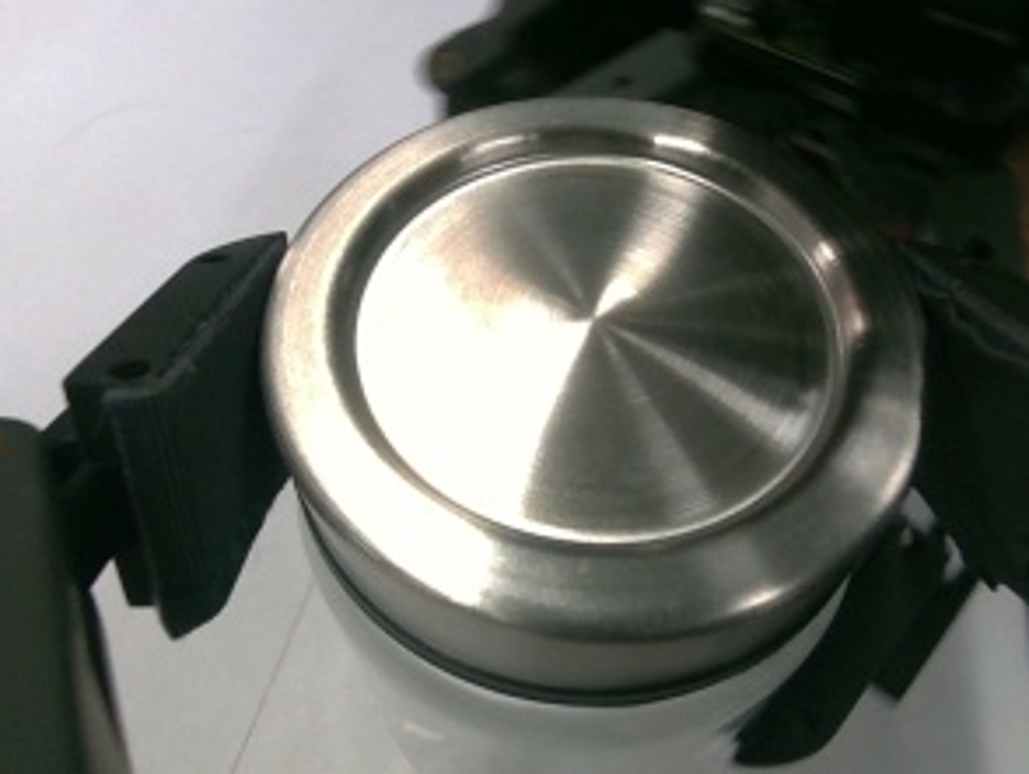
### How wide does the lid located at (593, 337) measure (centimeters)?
6.6 cm

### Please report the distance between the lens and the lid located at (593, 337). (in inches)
3.2 in

